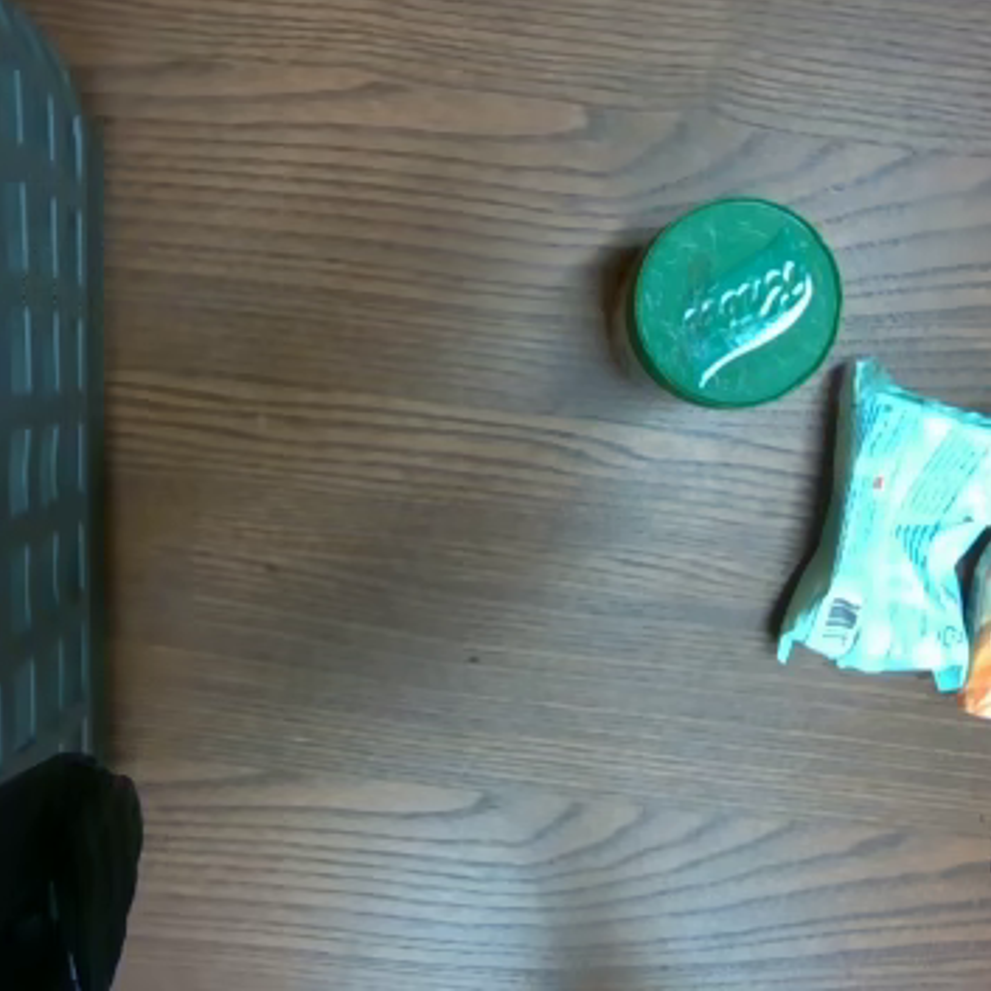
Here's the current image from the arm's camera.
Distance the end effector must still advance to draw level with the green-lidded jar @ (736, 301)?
8.1 in
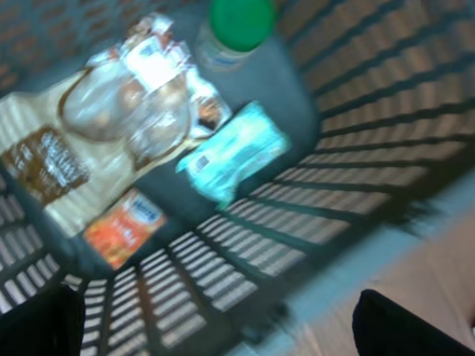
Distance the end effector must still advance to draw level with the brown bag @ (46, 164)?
10.1 in
